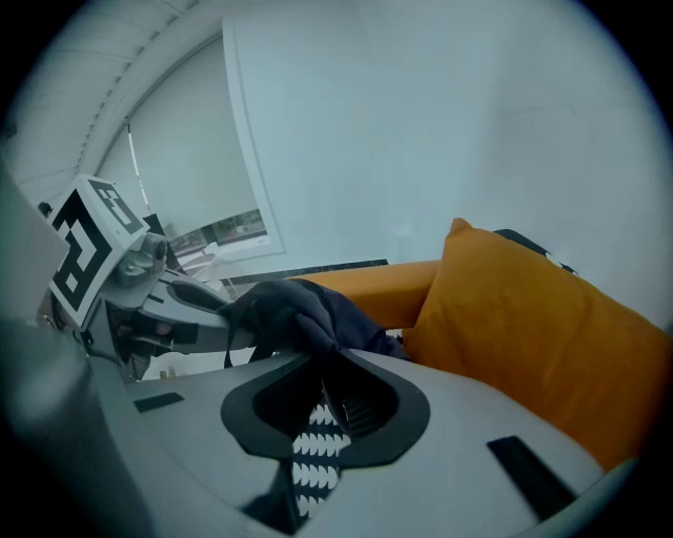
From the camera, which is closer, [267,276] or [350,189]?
[350,189]

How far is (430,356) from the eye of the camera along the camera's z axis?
26.3 centimetres

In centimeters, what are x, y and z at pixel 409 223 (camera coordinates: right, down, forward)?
(49.7, -31.0, 101.4)

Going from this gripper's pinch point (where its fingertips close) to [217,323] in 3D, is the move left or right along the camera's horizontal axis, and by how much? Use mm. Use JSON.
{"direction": "left", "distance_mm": 89}

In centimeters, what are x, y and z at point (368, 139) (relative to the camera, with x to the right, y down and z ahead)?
(20.7, -85.4, 86.8)

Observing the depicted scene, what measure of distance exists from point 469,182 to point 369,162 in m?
0.738

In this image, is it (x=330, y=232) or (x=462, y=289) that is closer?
(x=462, y=289)

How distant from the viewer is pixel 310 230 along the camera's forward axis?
123.8 cm

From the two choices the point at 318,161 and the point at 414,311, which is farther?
the point at 318,161

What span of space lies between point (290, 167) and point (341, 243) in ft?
2.267

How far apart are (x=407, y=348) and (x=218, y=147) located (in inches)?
70.40

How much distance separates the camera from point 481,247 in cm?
22.6

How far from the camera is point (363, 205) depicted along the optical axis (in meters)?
1.122

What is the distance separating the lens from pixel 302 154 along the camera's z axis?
0.940 meters

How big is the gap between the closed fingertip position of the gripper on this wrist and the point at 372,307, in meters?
0.304

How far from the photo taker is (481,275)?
0.209m

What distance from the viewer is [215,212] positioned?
4.190ft

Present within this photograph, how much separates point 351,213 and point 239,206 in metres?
1.014

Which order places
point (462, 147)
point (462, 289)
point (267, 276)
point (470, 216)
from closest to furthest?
point (462, 289) → point (462, 147) → point (470, 216) → point (267, 276)

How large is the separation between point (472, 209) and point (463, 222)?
99.7cm

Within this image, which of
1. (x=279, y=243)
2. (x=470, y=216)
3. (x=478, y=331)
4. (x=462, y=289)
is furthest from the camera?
(x=279, y=243)

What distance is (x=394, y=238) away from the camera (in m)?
1.031

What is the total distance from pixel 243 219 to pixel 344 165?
1136 millimetres

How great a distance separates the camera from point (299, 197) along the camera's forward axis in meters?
1.100

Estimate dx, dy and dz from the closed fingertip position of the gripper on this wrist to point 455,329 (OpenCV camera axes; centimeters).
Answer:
(20.9, 5.1, 11.8)

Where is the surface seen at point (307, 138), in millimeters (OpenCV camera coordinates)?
(-197, -871, 877)

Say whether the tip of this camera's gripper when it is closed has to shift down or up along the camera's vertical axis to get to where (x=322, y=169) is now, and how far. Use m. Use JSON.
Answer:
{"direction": "up", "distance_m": 0.738}
